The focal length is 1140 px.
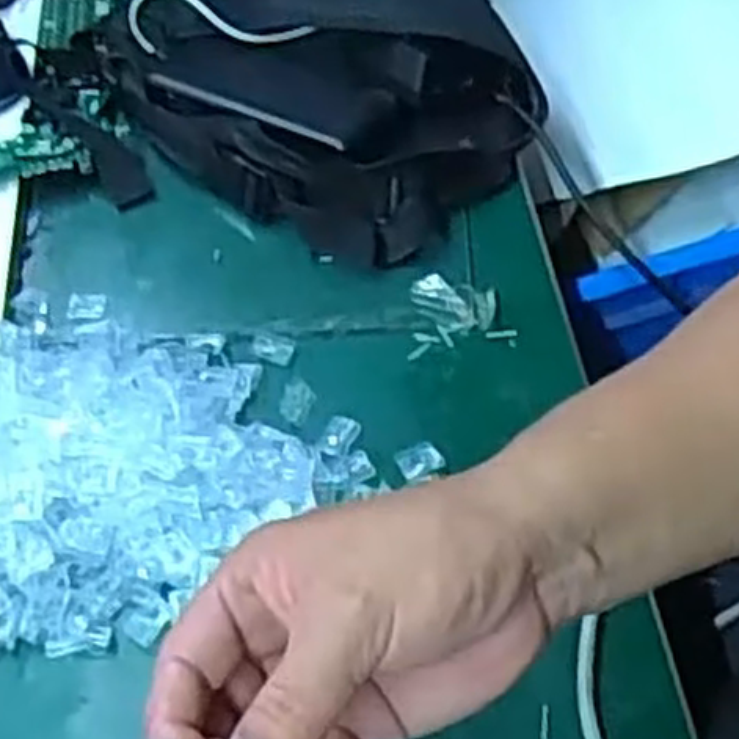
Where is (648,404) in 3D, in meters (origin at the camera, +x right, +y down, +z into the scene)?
(0.099, 0.012, 0.410)

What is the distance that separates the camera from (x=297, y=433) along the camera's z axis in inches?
22.17

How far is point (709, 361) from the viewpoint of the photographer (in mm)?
425

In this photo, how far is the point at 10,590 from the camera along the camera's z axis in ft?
1.644

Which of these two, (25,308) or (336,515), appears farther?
(25,308)

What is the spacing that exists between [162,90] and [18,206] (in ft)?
0.374

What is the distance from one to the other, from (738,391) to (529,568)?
11.4cm

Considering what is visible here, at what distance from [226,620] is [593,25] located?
0.704m

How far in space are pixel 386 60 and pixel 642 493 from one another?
37.3 centimetres

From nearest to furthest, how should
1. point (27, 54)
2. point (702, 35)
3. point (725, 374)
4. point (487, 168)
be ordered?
point (725, 374)
point (487, 168)
point (27, 54)
point (702, 35)

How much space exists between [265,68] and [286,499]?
314mm

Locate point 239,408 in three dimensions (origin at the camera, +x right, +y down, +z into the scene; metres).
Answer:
(-0.065, 0.020, 0.571)

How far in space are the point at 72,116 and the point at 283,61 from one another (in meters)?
0.135

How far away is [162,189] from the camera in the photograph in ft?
2.257

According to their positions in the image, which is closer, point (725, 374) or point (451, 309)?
point (725, 374)

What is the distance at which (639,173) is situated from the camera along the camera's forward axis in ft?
3.377

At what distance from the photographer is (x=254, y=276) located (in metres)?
0.637

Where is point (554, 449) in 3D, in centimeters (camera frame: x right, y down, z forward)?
(6.2, 2.7, 38.8)

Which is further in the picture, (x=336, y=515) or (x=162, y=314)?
(x=162, y=314)

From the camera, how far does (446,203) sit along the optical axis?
0.650 metres

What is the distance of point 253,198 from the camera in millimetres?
652

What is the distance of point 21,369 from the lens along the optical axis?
1.813 feet

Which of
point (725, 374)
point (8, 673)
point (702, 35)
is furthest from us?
point (702, 35)
